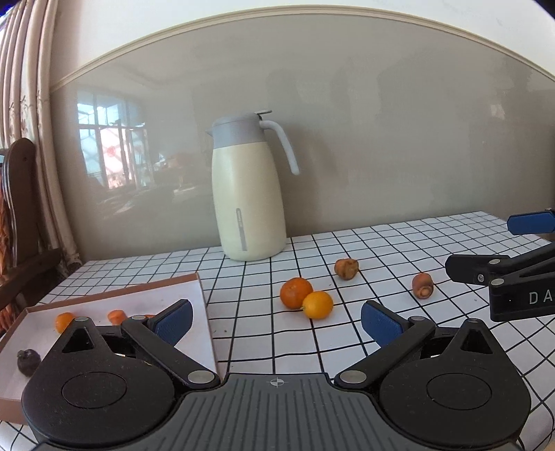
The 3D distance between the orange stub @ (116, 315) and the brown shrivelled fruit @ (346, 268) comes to 33.3 cm.
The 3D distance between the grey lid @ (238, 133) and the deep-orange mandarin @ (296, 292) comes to 28.6 cm.
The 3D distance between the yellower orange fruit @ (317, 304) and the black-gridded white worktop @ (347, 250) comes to 21.6 cm.
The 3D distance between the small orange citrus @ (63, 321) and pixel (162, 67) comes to 57.5 cm.
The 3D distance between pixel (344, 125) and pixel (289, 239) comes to 29.2 cm.
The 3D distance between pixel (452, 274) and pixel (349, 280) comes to 23.3 cm.
